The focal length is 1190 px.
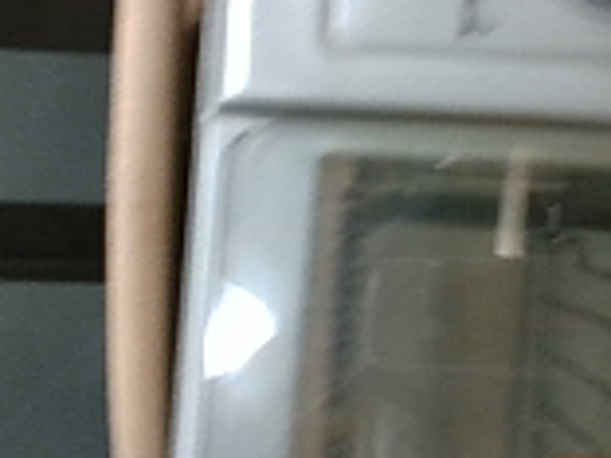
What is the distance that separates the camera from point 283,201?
0.224m

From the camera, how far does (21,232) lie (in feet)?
1.382

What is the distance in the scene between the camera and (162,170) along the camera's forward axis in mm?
275

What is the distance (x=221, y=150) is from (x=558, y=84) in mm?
64

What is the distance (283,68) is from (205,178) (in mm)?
27

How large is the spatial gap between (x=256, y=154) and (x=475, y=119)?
0.137 feet

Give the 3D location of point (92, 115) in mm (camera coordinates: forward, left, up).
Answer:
(451, 78, 42)

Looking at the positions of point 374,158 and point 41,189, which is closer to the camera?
point 374,158

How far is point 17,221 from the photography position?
0.419 metres

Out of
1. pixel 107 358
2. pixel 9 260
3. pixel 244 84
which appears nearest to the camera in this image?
pixel 244 84

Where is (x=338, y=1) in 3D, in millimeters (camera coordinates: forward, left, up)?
(216, -6, 41)

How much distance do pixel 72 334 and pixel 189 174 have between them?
11.37 inches

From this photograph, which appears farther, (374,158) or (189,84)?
(189,84)

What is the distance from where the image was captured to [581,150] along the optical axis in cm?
21.2

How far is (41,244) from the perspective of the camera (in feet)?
1.388

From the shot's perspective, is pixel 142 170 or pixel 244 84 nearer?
pixel 244 84

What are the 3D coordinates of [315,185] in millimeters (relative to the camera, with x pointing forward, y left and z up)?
(223, -2, 8)

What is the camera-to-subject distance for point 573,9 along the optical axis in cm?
20.6

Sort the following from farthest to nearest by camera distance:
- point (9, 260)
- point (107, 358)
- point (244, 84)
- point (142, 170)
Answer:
point (107, 358)
point (9, 260)
point (142, 170)
point (244, 84)

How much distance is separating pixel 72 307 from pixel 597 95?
380mm

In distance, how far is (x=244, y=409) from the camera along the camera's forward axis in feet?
0.745

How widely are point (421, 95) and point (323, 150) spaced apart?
0.071ft

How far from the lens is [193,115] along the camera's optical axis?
0.914ft
